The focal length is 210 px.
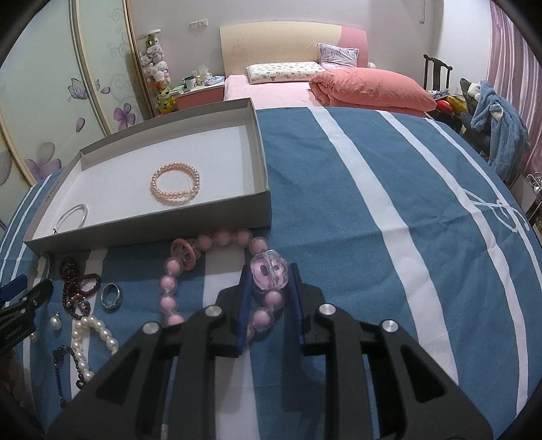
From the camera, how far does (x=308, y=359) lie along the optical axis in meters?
0.093

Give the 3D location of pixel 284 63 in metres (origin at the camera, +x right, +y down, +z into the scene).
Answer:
(0.131, -1.437, 1.502)

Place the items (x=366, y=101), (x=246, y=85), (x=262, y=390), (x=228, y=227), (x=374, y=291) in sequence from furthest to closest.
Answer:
(x=246, y=85), (x=366, y=101), (x=228, y=227), (x=374, y=291), (x=262, y=390)

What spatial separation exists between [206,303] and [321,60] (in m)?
2.170

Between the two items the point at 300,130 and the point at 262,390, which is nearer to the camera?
the point at 262,390

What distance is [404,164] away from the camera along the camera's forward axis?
0.198 meters

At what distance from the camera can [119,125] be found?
1.233 metres

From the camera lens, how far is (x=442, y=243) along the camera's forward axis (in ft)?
0.427

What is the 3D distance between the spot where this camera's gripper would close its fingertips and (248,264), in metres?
0.018

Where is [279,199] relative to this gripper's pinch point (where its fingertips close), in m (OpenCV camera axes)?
(0.006, -0.054, 0.041)

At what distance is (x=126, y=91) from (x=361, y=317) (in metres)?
2.143

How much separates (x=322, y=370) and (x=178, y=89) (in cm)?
206.3

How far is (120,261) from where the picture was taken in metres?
0.138

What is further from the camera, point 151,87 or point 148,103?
point 148,103

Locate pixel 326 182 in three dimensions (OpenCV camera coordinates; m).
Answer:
(0.050, -0.034, 0.181)

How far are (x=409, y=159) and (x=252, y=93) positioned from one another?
1.332 m

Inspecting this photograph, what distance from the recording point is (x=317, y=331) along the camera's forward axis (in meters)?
0.067

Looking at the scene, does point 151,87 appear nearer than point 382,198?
No

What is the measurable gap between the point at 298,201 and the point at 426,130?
1.013ft

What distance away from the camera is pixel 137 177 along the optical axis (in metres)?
0.208

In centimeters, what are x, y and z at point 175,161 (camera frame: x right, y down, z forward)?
(-11.1, -7.0, 21.9)

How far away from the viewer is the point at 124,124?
1.297m

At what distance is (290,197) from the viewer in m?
0.171

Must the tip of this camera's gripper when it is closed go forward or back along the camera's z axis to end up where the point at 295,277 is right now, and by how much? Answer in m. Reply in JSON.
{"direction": "back", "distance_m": 0.026}

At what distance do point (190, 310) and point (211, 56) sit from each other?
2189 mm

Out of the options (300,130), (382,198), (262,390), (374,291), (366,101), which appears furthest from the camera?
(366,101)

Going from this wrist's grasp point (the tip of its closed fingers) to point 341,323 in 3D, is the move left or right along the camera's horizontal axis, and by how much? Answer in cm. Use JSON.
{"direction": "right", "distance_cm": 2.5}
